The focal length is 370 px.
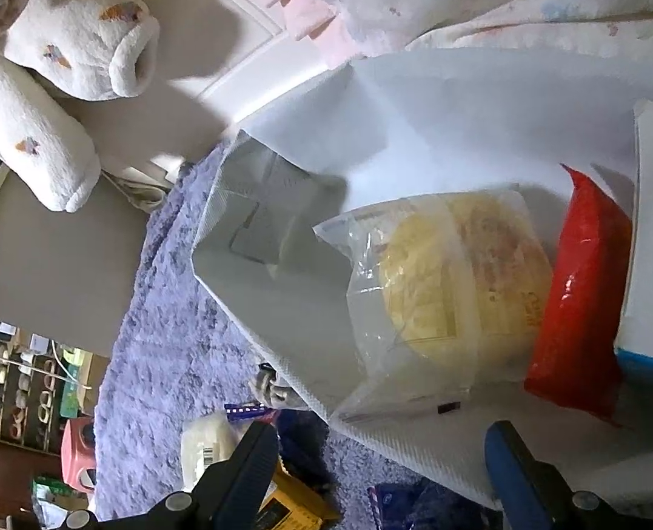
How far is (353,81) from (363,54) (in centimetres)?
9.5

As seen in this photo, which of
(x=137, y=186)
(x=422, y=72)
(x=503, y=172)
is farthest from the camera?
(x=137, y=186)

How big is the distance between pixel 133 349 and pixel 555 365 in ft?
1.83

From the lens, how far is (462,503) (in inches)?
5.94

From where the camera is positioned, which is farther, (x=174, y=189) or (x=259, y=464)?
(x=174, y=189)

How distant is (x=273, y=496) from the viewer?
0.21 metres

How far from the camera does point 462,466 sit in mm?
100

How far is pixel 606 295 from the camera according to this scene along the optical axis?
11.3 centimetres

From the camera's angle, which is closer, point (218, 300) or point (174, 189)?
point (218, 300)

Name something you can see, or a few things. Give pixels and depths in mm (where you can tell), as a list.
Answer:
- red packet (582, 298): 115 mm
- white fabric bag (279, 298): 253 mm
- clear wrapper (448, 286)

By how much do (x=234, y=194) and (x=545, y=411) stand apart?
0.25 meters

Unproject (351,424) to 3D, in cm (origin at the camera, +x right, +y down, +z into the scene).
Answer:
(0.9, 6.2, 13.6)

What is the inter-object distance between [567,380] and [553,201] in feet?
0.38

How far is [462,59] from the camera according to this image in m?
0.15

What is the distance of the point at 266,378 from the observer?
0.23 meters

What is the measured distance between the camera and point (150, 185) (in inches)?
27.14

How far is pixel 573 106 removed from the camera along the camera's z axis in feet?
0.40

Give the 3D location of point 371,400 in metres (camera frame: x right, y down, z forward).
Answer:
(0.018, 0.055, 0.144)
